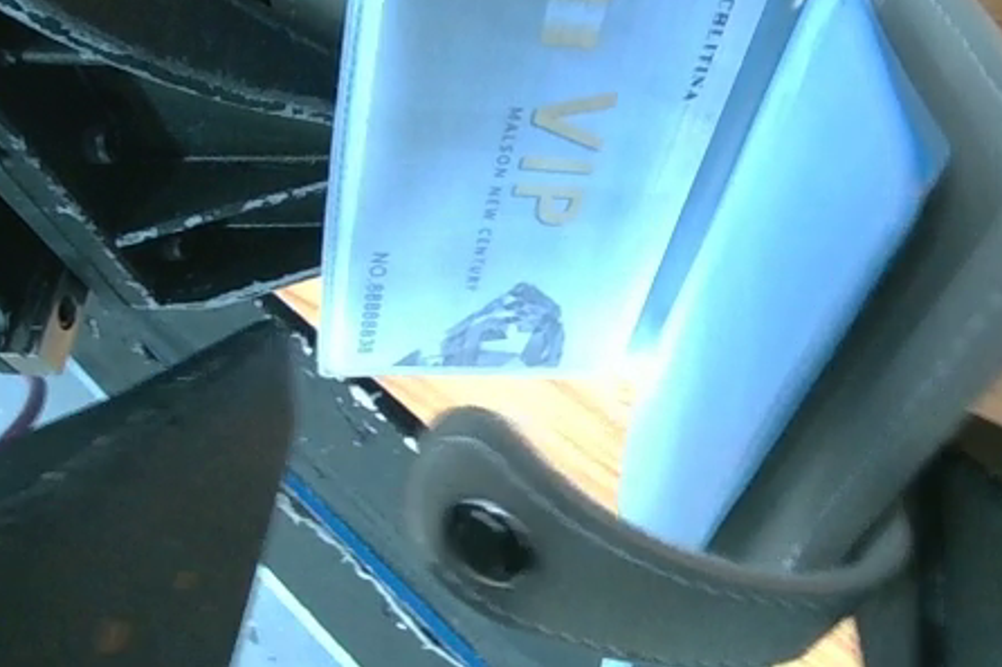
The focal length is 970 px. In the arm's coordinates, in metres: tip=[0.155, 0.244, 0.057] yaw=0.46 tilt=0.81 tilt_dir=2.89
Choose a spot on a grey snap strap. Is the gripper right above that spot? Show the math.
Grey snap strap: at (531, 551)
Spot straight below the gripper: (596, 321)
Error right in the image ≈ 0.043 m (measured in the arm's xy plane; from this camera angle, the point appears left of the landing spot)
Error up in the image ≈ 0.017 m (measured in the arm's xy plane; from this camera angle, the point appears below the landing spot)
Image right, in the arm's axes = (cos(yaw), sin(yaw)) = (cos(0.46), sin(0.46)) = (0.896, 0.444)
Image up, in the arm's axes = (-sin(yaw), cos(yaw)) = (-0.444, 0.896)
Move = error right * image right + error up * image up = 0.043 * (0.896, 0.444) + 0.017 * (-0.444, 0.896) = (0.031, 0.034) m
Target = tip + move = (0.155, 0.244) + (0.031, 0.034) = (0.186, 0.278) m
Distance to move = sqrt(0.031^2 + 0.034^2) = 0.046 m
Lined up (within 0.02 m)? 0.046 >= 0.02, so no
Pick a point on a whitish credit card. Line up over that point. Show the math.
Whitish credit card: at (542, 50)
Spot straight below the gripper: (596, 321)
Error right in the image ≈ 0.003 m
Error up in the image ≈ 0.047 m
Image right, in the arm's axes = (cos(yaw), sin(yaw)) = (cos(0.46), sin(0.46)) = (0.896, 0.444)
Image up, in the arm's axes = (-sin(yaw), cos(yaw)) = (-0.444, 0.896)
Move = error right * image right + error up * image up = 0.003 * (0.896, 0.444) + 0.047 * (-0.444, 0.896) = (-0.018, 0.043) m
Target = tip + move = (0.155, 0.244) + (-0.018, 0.043) = (0.137, 0.287) m
Distance to move = sqrt((-0.018)^2 + 0.043^2) = 0.047 m
Lined up already (within 0.02 m)? 0.047 >= 0.02, so no
